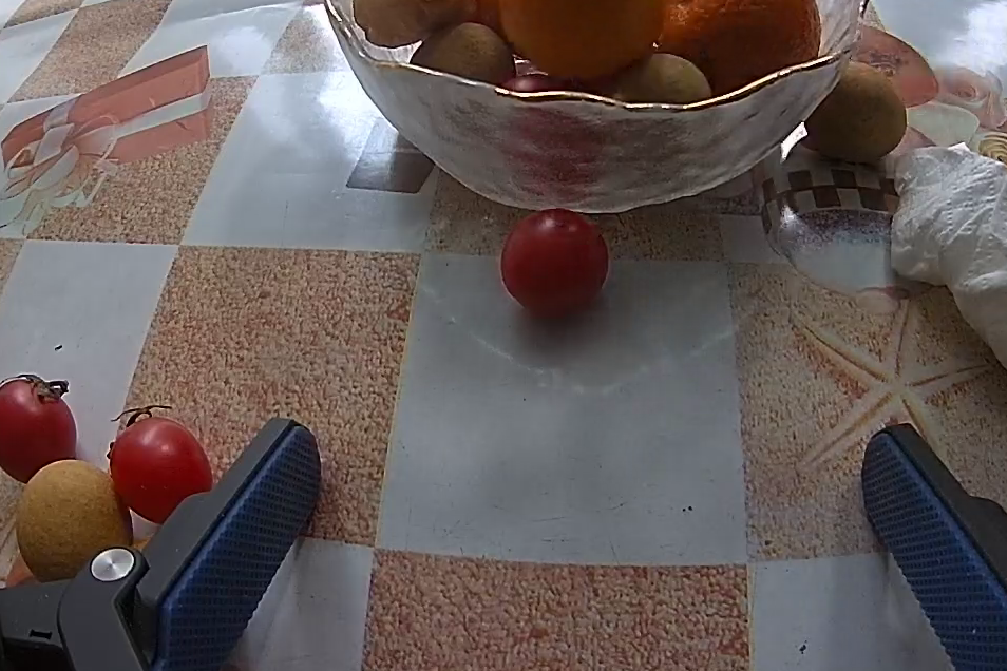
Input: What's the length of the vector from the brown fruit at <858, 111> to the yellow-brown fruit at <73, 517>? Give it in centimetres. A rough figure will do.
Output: 18 centimeters
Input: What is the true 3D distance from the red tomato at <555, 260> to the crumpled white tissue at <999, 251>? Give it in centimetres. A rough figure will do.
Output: 9 centimeters
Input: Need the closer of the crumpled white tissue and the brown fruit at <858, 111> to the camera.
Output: the crumpled white tissue
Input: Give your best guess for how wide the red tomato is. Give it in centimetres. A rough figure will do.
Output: 2 centimeters
